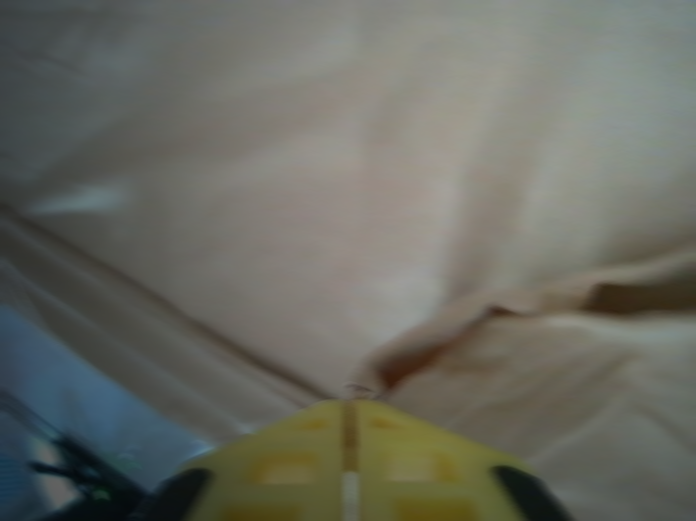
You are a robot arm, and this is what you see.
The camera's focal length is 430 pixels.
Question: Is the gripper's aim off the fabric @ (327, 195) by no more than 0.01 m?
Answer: no

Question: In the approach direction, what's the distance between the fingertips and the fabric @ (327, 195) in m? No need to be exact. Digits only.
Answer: 0.08

